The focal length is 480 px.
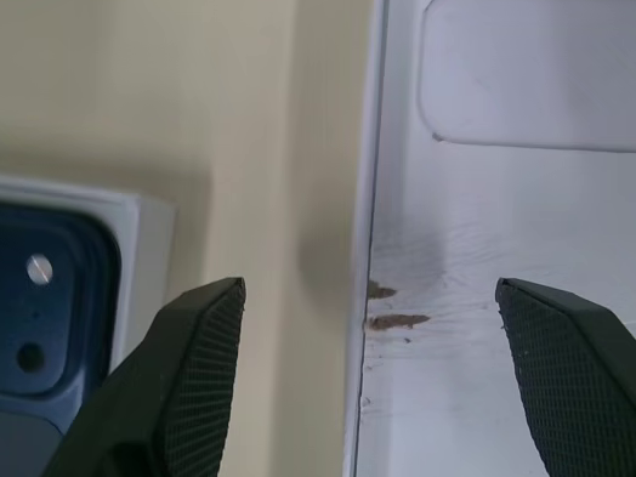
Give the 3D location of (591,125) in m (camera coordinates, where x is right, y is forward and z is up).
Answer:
(0.067, 0.115, 0.027)

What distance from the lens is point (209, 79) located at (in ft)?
0.440

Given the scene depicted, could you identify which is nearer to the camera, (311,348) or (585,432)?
(585,432)

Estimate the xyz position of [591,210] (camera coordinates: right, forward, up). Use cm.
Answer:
(6.7, 11.5, 0.7)

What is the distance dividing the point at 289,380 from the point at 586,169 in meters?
0.092

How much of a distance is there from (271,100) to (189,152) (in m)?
0.027

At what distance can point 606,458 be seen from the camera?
2.46 inches

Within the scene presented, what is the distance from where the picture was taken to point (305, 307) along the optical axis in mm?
129

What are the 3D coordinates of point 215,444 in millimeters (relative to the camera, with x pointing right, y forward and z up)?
(-17, 78, -34)

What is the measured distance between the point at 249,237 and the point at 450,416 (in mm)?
70

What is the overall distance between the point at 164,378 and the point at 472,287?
0.259 ft

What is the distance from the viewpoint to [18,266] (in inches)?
4.60

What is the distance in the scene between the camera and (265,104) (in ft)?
0.435

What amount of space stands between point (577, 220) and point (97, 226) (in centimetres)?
11.9

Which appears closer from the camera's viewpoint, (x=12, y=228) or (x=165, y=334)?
(x=165, y=334)

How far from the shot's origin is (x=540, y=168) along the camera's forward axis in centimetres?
11.6

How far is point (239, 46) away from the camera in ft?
0.438

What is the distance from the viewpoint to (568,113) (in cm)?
11.5

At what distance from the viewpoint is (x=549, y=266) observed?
0.115 m

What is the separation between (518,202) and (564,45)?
4.0 centimetres

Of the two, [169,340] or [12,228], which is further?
[12,228]
